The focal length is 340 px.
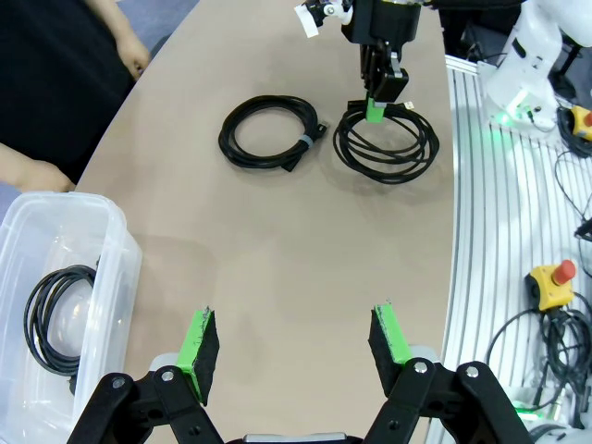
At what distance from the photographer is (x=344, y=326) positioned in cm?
38.8

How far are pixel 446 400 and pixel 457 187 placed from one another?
62.0 centimetres

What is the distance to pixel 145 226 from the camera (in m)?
0.45

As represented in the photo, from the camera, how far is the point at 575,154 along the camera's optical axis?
2.167 ft

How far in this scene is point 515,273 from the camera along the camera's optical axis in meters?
0.55

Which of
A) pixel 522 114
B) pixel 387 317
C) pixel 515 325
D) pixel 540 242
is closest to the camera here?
pixel 387 317

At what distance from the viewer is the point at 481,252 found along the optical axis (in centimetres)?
57.0

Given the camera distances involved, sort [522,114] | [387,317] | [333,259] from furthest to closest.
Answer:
[522,114]
[333,259]
[387,317]

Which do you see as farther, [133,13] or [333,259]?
[133,13]

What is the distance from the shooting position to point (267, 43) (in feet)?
1.97

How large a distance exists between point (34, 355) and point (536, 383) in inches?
32.48

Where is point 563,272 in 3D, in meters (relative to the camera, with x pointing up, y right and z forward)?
(-0.078, 0.464, 0.442)

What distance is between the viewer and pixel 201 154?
0.49 metres

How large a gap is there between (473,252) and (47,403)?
2.487ft

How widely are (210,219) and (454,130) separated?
22.49 inches

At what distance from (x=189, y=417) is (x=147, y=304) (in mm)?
367

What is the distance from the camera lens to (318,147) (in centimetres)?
49.1

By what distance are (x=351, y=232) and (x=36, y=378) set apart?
51.1 cm

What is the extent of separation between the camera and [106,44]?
0.53 meters

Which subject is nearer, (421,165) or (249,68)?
(421,165)

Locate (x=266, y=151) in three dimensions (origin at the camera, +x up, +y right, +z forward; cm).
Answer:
(11.4, -4.2, 49.1)

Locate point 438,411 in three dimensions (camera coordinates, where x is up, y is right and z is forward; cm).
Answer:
(-6.0, 4.7, 9.1)

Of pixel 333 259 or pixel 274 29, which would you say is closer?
pixel 333 259
